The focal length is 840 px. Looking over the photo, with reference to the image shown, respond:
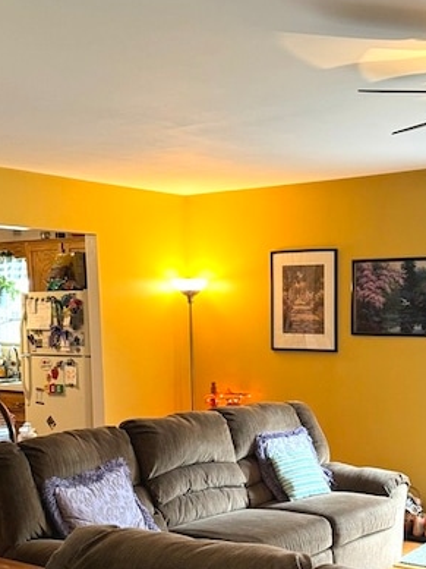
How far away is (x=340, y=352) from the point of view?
19.8 ft

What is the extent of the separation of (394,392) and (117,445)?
236 cm

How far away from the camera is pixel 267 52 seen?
3.10 metres

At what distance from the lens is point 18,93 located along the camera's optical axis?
376 centimetres

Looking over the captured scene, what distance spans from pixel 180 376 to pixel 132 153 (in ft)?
7.82

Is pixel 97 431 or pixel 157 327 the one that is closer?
pixel 97 431

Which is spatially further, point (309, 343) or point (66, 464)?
point (309, 343)

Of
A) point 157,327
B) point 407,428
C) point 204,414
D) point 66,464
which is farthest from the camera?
point 157,327

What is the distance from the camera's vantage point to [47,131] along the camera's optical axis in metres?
4.50

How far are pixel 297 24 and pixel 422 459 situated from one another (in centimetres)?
357

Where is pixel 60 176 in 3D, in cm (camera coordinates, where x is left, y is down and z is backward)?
(101, -71, -596)

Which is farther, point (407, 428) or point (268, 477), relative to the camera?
point (407, 428)

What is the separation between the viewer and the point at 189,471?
4.34m

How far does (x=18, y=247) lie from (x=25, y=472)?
439 centimetres

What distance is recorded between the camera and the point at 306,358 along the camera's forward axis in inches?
246

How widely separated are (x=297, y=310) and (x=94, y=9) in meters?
3.81

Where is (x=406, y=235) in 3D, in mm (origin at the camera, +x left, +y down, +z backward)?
(-1310, -329, -5697)

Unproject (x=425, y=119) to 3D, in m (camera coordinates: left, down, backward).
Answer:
(-1.04, -0.80, -4.17)

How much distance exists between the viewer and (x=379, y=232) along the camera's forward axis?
19.2ft

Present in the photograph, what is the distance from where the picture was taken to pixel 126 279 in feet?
21.2

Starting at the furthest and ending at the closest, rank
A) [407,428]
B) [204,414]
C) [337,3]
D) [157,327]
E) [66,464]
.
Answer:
1. [157,327]
2. [407,428]
3. [204,414]
4. [66,464]
5. [337,3]

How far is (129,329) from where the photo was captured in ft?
21.2

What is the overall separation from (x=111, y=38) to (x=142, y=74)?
1.38ft
